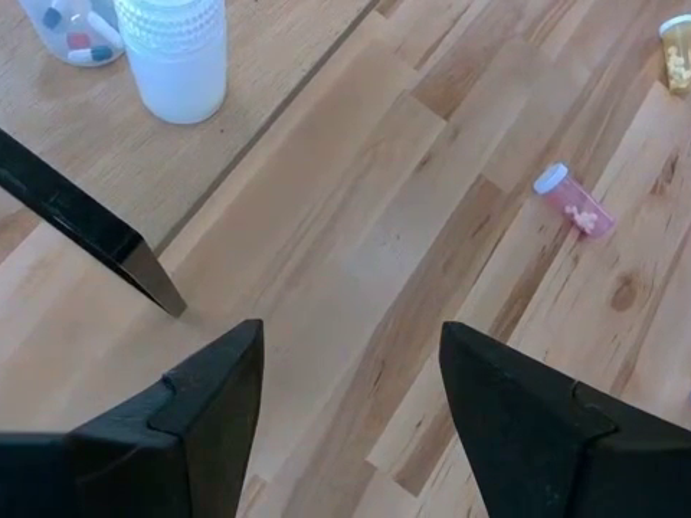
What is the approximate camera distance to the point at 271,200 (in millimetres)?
336

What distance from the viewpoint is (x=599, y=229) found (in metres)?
0.394

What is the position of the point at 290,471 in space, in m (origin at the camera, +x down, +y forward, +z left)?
(0.140, 0.303, 0.037)

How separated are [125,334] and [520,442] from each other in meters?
0.279

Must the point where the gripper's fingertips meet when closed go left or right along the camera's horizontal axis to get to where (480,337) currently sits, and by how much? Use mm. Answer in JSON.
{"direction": "right", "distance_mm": 24}

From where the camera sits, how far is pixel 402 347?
1.106ft

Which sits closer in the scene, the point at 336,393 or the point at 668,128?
the point at 336,393

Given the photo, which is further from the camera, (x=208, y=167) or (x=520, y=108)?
(x=520, y=108)

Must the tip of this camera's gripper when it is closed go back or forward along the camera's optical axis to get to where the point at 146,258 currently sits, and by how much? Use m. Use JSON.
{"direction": "forward", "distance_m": 0.042}

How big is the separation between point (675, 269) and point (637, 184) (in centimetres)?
7.8

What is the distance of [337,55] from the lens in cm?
37.3

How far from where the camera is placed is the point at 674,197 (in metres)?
0.420

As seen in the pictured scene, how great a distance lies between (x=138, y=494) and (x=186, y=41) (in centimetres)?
12.9

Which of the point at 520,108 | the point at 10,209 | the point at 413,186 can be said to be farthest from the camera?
the point at 520,108

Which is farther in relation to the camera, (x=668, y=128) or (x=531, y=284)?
(x=668, y=128)

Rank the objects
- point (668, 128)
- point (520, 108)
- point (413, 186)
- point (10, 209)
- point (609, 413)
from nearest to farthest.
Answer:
point (609, 413) < point (10, 209) < point (413, 186) < point (520, 108) < point (668, 128)

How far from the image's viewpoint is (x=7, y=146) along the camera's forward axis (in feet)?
0.428

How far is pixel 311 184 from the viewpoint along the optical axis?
346 mm

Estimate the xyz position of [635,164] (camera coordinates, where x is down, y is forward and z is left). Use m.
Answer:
(-0.082, 0.418, -0.251)

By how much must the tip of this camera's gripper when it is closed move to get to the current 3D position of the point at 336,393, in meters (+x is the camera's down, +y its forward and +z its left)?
(0.072, 0.210, 0.010)

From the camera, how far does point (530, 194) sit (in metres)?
0.387

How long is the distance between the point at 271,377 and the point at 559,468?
0.264 metres

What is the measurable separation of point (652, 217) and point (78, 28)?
43.8 cm

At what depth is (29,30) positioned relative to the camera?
17.2 centimetres

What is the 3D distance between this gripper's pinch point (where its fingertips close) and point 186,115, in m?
0.117

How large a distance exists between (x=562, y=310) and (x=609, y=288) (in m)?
0.049

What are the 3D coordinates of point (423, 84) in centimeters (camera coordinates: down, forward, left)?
(-14.3, 38.6, -6.4)
